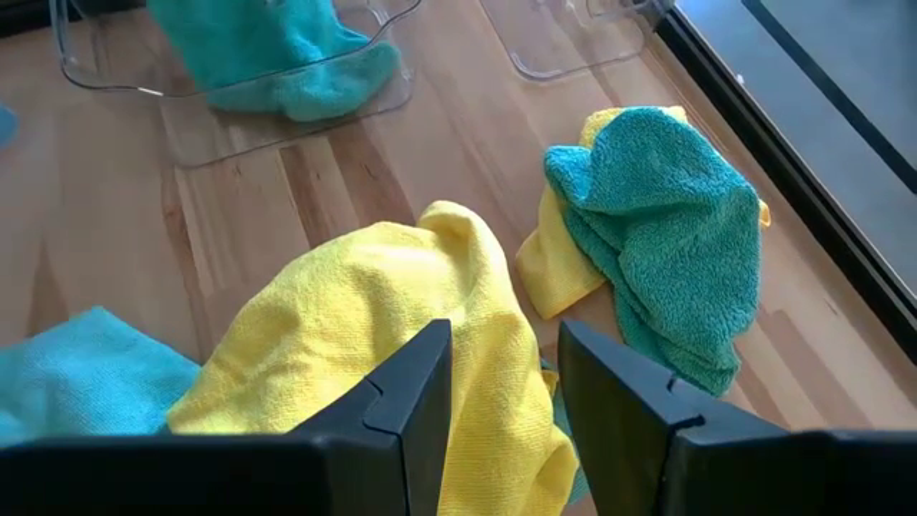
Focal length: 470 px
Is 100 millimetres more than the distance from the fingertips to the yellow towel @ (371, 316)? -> nope
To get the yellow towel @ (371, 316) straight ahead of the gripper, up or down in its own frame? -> down
